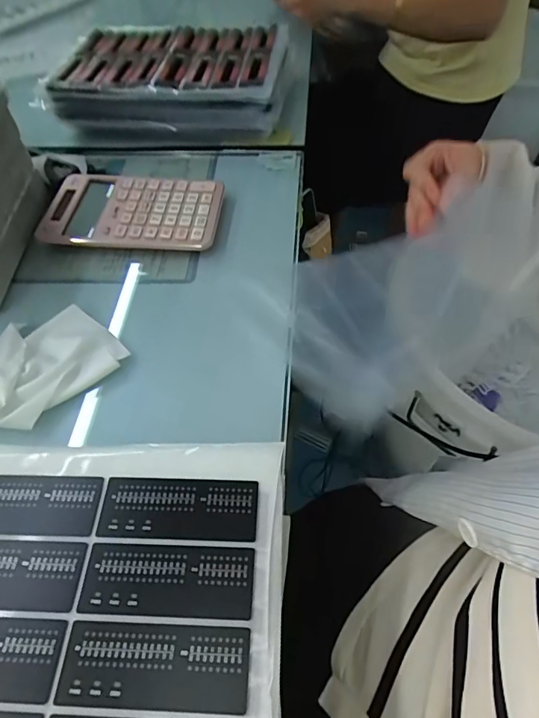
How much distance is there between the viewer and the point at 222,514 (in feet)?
0.87

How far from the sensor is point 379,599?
1.141ft

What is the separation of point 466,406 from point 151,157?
0.50 m

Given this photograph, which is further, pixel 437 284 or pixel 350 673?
pixel 437 284

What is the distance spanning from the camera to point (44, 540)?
262mm

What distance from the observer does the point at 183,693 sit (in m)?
0.22

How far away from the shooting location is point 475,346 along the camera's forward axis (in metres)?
0.55

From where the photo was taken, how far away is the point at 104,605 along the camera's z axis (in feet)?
0.79

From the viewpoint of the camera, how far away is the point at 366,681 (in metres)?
0.31

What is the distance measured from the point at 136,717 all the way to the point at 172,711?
0.02 meters

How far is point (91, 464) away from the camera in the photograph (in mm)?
287

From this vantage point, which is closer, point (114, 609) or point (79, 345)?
point (114, 609)

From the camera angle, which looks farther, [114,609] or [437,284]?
[437,284]

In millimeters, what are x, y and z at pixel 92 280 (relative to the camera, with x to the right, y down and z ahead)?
(-175, -78, 442)

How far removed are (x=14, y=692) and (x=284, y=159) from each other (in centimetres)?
53.0

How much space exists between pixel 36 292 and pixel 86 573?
289mm

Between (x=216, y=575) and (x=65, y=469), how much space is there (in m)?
0.12

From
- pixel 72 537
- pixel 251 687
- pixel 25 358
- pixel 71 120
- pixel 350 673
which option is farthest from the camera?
pixel 71 120

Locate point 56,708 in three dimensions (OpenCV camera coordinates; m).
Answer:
(-0.103, 0.169, 0.217)

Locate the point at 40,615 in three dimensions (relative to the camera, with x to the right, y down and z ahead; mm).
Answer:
(-122, 137, 239)

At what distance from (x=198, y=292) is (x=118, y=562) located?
0.24 metres

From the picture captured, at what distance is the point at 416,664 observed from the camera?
0.973 feet

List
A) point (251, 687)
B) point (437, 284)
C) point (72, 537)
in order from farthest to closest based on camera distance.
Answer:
point (437, 284) → point (72, 537) → point (251, 687)
